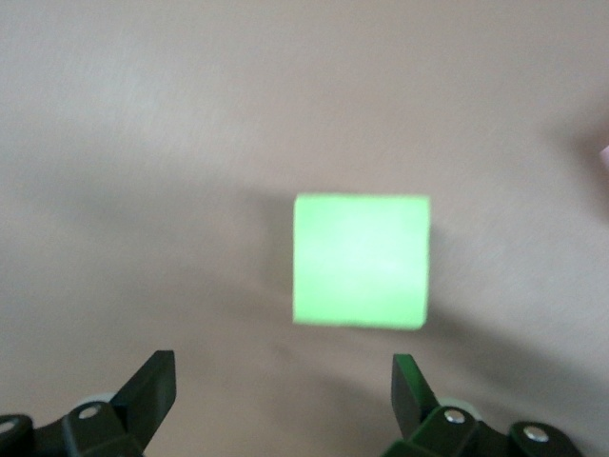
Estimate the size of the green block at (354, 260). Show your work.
True size: about 6.0 cm
Opposite edges: (294, 259), (428, 263)
Size in the image = sqrt((428 - 294)^2 + (263 - 259)^2) = 134 px
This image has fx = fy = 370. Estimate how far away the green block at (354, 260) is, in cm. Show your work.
Depth = focal length * true size / size in the image = 370 * 6.0 / 134 = 16.6 cm
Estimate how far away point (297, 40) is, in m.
0.227
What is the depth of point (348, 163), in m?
0.227
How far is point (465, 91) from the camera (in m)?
0.221
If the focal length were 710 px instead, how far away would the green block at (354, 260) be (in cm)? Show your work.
Depth = focal length * true size / size in the image = 710 * 6.0 / 134 = 31.8 cm
